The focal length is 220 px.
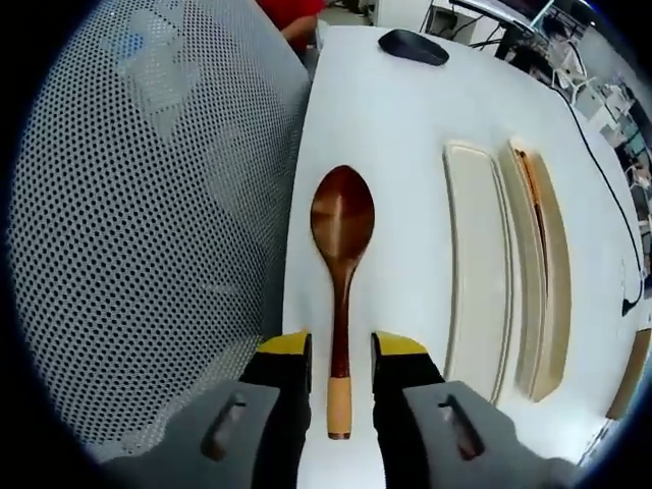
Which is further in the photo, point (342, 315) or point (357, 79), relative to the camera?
point (357, 79)

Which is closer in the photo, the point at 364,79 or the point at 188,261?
the point at 188,261

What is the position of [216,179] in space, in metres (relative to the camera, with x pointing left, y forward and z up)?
(0.072, 0.112, 0.036)

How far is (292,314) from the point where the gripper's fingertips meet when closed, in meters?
0.039

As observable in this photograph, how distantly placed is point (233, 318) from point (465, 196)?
0.626 feet

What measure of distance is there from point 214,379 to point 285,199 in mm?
149

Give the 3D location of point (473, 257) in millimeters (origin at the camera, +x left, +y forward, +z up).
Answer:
(-100, 133, -13)

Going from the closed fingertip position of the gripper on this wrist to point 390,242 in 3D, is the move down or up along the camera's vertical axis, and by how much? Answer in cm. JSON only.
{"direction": "up", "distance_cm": 5.3}

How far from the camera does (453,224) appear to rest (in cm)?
14.1

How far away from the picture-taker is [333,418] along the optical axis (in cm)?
9.8

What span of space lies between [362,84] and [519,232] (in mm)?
212

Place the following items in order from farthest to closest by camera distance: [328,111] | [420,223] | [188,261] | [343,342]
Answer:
1. [328,111]
2. [420,223]
3. [343,342]
4. [188,261]

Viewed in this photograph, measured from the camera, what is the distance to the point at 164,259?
0.269ft

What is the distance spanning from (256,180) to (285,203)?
36mm

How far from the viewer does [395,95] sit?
17.9cm

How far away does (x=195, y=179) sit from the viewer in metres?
0.098

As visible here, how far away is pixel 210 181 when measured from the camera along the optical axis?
0.354ft

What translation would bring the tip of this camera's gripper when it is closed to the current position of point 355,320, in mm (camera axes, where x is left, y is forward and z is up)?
(-1, 0, 5)

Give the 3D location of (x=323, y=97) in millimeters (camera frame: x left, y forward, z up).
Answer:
(12, 181, 142)

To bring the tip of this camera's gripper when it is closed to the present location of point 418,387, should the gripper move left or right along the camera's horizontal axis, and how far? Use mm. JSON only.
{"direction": "right", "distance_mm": 18}

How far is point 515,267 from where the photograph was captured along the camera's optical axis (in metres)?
0.128

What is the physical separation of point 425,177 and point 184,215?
164 millimetres

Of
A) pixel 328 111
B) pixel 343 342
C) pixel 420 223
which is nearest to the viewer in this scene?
pixel 343 342

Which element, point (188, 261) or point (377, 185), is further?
point (377, 185)

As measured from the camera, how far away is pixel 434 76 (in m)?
0.191

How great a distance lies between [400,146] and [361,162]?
0.039 m

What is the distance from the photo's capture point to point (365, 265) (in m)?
0.136
